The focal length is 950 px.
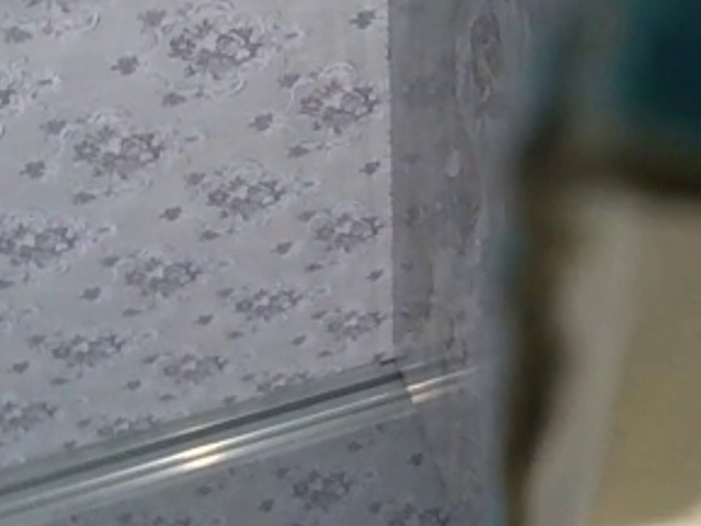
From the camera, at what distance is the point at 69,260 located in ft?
2.05

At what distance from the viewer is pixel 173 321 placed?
69.6 centimetres

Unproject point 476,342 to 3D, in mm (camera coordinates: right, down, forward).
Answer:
(72, 46, 536)

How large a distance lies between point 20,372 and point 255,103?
0.27 meters

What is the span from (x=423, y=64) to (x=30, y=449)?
0.46 m

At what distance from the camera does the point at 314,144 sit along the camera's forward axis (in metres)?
0.60

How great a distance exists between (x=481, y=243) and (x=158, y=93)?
201 millimetres

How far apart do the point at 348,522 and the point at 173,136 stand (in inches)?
14.04

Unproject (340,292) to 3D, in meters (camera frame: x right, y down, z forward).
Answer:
(-0.006, 0.023, 0.728)

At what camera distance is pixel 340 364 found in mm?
806

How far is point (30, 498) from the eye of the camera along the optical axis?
777mm

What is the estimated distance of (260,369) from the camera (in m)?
0.78

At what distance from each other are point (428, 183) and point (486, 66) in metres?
0.15

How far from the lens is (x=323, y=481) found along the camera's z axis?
0.79 meters

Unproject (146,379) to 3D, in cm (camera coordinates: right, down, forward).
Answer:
(-15.3, 9.0, 74.1)

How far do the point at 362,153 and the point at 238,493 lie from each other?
323mm

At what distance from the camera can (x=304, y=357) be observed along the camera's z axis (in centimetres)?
78.0

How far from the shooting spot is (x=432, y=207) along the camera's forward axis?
554mm
